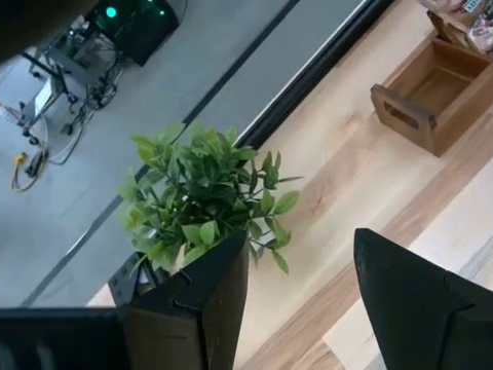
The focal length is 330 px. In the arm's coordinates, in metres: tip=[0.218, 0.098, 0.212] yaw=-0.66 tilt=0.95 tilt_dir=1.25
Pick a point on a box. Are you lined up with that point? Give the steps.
Box: at (487, 21)
Spot straight below the gripper: (398, 328)
Offset right in the picture ≈ 0.132 m
Offset up in the picture ≈ 0.239 m
Picture right, in the arm's axes = (cos(yaw), sin(yaw)) = (cos(-0.66), sin(-0.66)) = (0.790, -0.613)
Picture up, in the arm's axes = (-sin(yaw), cos(yaw)) = (0.613, 0.790)
Move = offset right × picture right + offset up × picture up = 0.132 × (0.790, -0.613) + 0.239 × (0.613, 0.790) = (0.251, 0.108) m
New position = tip + move = (0.218, 0.098) + (0.251, 0.108) = (0.469, 0.206) m
Distance to move = √(0.251² + 0.108²) = 0.273 m
Lined up (within 0.02 m)? 0.273 ≥ 0.02, so no
